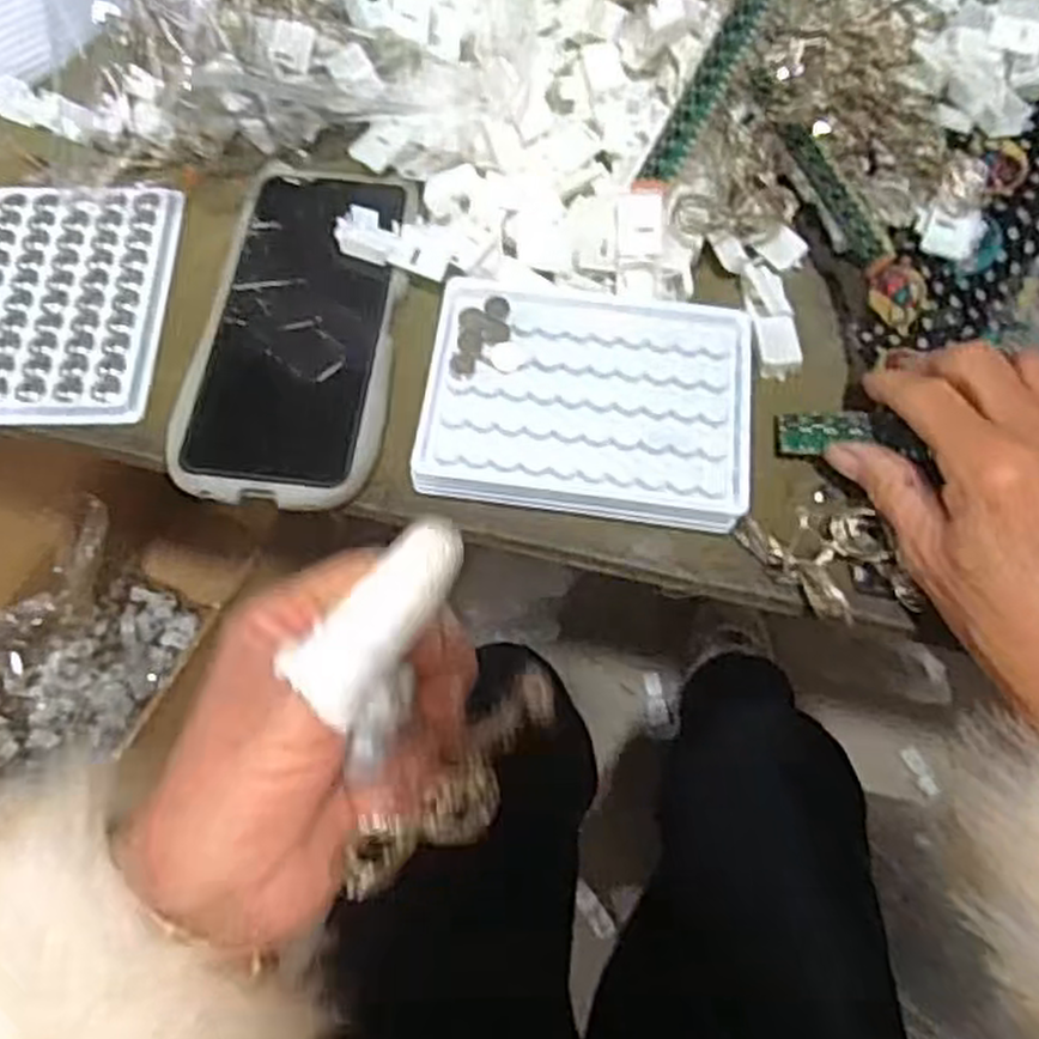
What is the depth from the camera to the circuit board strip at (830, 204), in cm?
42.6
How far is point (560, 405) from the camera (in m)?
0.381
